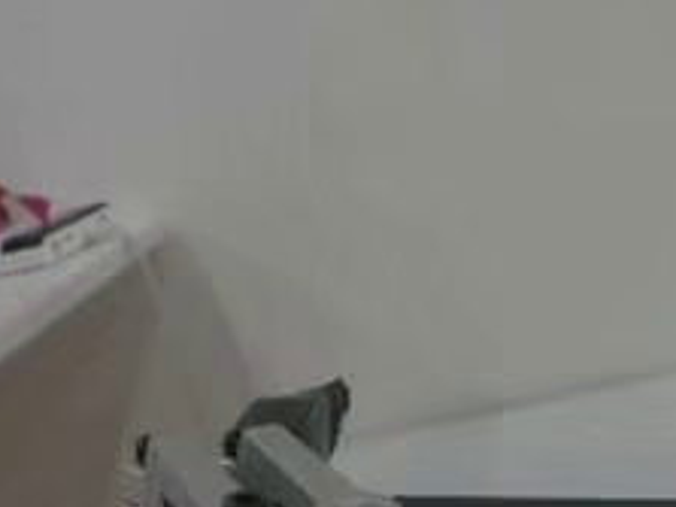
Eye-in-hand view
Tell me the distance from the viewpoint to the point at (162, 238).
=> 78.3 centimetres
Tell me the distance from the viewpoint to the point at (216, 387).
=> 80.9 centimetres
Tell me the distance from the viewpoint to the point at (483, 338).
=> 74.5 centimetres
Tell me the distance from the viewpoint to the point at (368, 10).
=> 69.6 centimetres
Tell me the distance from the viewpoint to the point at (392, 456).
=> 73.9 centimetres
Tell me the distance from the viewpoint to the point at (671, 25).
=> 64.6 centimetres
